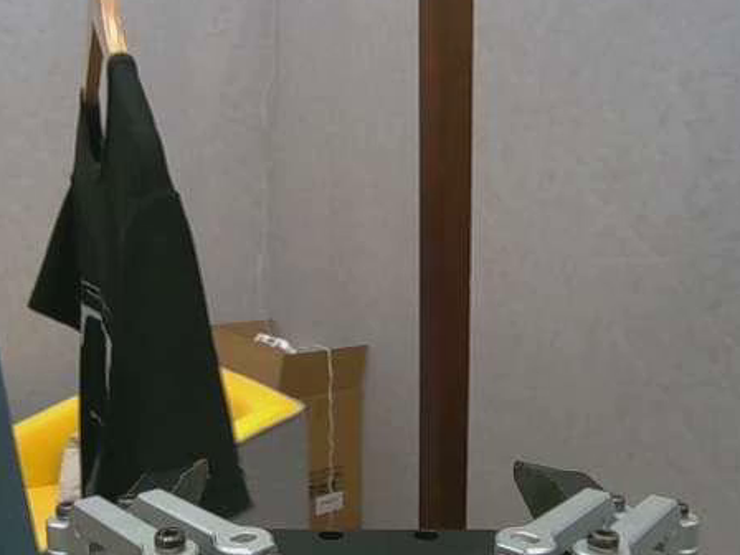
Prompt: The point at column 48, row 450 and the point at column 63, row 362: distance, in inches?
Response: Around 14.6 in, point to point.

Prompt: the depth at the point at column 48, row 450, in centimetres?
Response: Looks like 178.8 cm.

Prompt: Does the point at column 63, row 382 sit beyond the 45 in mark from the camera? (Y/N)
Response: Y

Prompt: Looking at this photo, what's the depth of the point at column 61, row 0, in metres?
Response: It's 1.981 m away.

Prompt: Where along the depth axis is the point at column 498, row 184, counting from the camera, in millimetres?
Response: It's roughly 1569 mm from the lens.

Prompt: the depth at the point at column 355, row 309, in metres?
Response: Roughly 2.090 m from the viewpoint.

